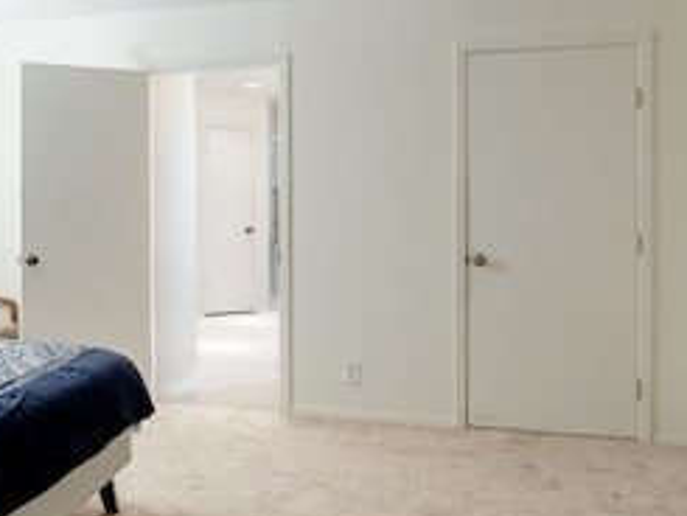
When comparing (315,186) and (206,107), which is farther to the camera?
(206,107)

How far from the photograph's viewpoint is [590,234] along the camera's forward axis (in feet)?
14.2

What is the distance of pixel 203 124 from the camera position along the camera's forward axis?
7.83 meters

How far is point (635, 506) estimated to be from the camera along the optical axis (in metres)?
3.45

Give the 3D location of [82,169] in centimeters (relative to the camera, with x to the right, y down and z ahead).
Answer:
(-149, -50, 421)

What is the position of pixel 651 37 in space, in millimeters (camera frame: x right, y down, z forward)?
(1430, -1091, 4222)

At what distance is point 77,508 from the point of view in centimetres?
266

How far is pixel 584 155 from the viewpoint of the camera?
429 cm

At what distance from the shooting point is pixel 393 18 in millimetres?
4300

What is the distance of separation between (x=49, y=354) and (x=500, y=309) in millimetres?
2494

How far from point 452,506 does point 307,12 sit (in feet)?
8.59

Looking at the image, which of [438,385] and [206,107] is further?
[206,107]

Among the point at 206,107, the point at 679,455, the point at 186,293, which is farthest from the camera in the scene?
the point at 206,107

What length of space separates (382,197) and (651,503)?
1.82 meters

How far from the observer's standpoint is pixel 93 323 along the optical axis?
14.0 feet

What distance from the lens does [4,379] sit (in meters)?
2.29

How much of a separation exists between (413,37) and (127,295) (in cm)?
213

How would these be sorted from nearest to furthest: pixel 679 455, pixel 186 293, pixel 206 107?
pixel 679 455 → pixel 186 293 → pixel 206 107

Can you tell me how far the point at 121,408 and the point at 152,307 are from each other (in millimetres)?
1981

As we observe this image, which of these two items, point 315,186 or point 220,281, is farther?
point 220,281

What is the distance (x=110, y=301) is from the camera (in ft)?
14.2

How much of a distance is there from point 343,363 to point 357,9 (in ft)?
6.34

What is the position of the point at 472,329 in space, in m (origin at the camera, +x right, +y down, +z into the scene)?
(0.61, 0.36, 4.38)
